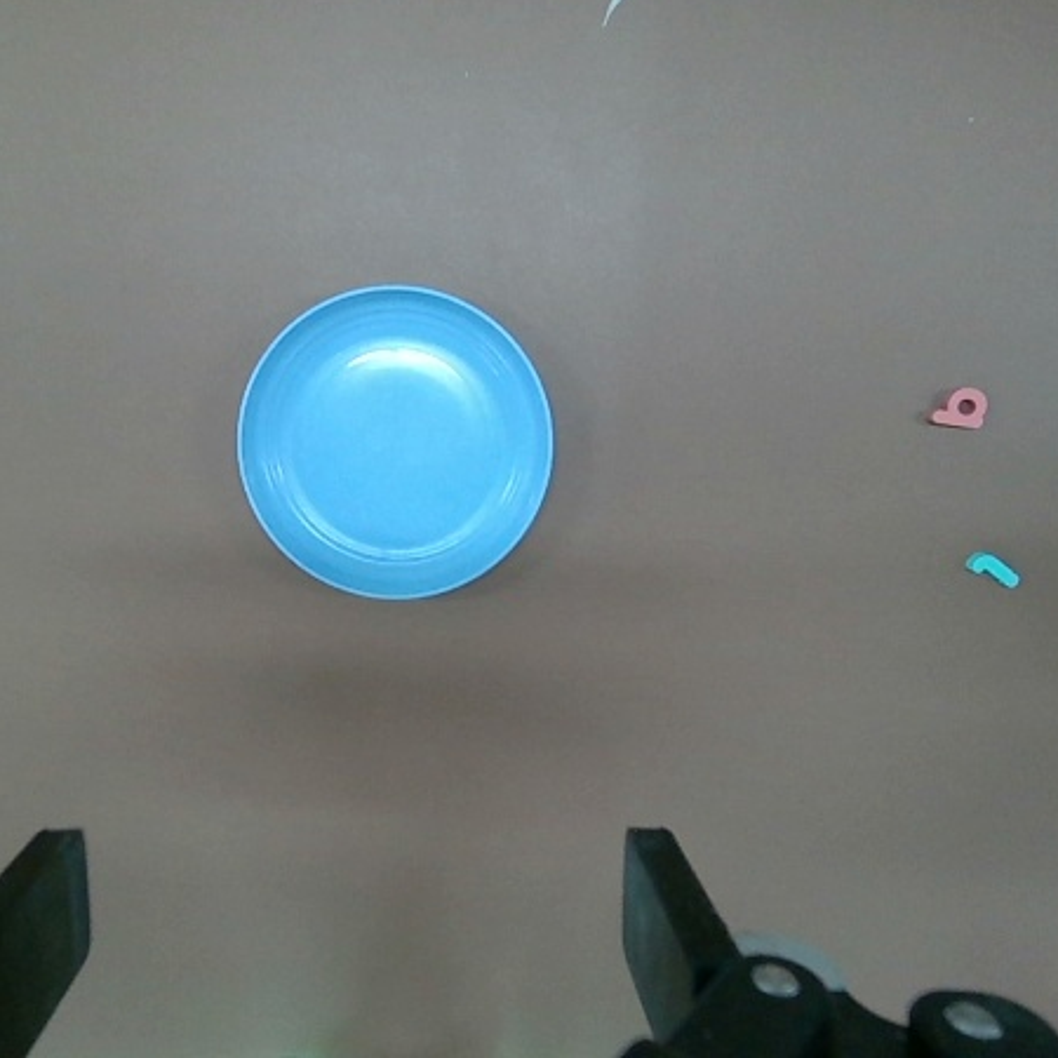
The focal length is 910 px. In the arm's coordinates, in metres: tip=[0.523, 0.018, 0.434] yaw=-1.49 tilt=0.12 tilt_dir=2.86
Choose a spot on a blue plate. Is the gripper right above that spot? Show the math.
Blue plate: pixel (396, 476)
Spot straight below the gripper: (428, 467)
Gap right in the image ≈ -0.021 m
Gap up in the image ≈ -0.005 m
Image right, in the arm's axes = (cos(yaw), sin(yaw)) = (cos(-1.49), sin(-1.49)) = (0.081, -0.997)
Image up, in the arm's axes = (-sin(yaw), cos(yaw)) = (0.997, 0.081)
Move = gap right * image right + gap up * image up = -0.021 * (0.081, -0.997) + (-0.005) * (0.997, 0.081) = (-0.007, 0.021) m
New position = tip + move = (0.523, 0.018) + (-0.007, 0.021) = (0.516, 0.039) m
Distance to move = sqrt((-0.007)^2 + 0.021^2) = 0.022 m
Lined up (within 0.02 m)? 0.022 >= 0.02, so no
